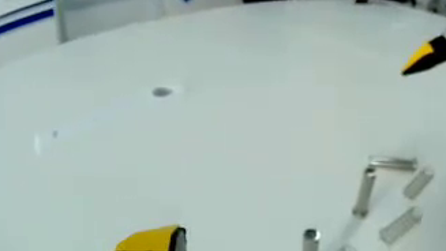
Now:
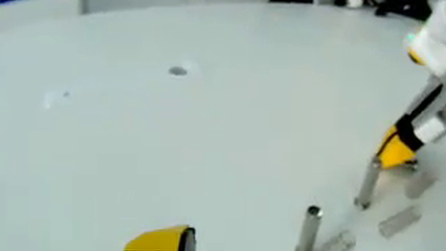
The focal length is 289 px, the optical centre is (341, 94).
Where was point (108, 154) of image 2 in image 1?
[103, 193]
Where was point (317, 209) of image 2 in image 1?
[314, 232]
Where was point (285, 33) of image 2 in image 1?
[266, 35]
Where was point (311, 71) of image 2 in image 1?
[296, 74]
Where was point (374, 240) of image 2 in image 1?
[376, 249]
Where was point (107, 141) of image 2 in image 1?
[99, 179]
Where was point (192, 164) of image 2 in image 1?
[186, 192]
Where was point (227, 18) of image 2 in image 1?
[206, 27]
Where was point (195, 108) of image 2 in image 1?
[182, 131]
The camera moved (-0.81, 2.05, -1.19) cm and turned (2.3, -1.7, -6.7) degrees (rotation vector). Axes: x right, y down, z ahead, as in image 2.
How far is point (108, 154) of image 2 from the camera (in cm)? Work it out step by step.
Match in image 1: (103, 193)
Lens distortion: too large to triangulate
Depth by eye ≈ 23.8 cm
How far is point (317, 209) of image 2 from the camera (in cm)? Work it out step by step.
Match in image 1: (314, 232)
Lens distortion: too large to triangulate
Depth by eye ≈ 19.5 cm
